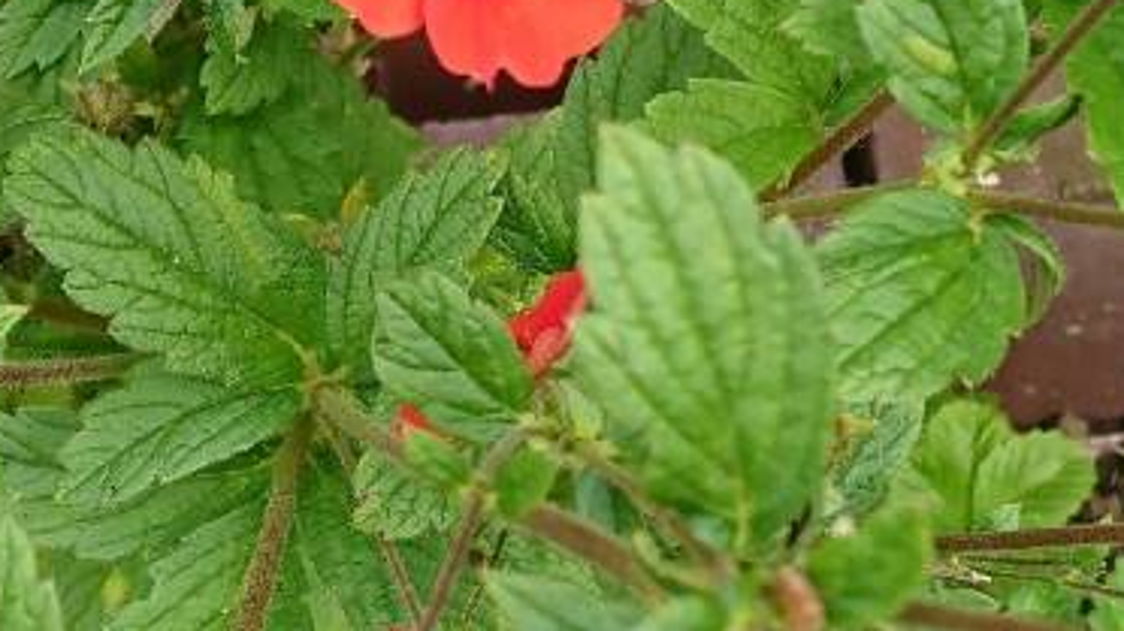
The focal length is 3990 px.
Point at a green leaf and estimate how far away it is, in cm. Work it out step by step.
Location: (702, 336)
Edge pixels: (636, 131), (765, 532)
Apparent size = sqrt((765 - 636)^2 + (532 - 131)^2) = 421 px
Real size: about 3.2 cm
Depth = focal length * real size / apparent size = 3990 * 3.2 / 421 = 30.3 cm
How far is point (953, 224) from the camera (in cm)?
35.7
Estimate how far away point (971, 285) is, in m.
0.355
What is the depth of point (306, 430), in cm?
39.5
